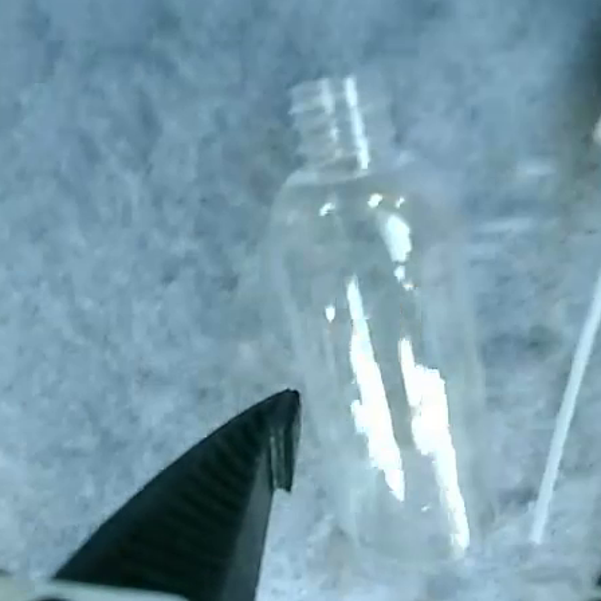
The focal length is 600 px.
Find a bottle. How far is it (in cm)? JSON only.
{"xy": [369, 278], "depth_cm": 14.6}
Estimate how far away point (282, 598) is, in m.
0.214
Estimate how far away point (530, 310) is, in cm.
15.9
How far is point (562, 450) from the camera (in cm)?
17.9
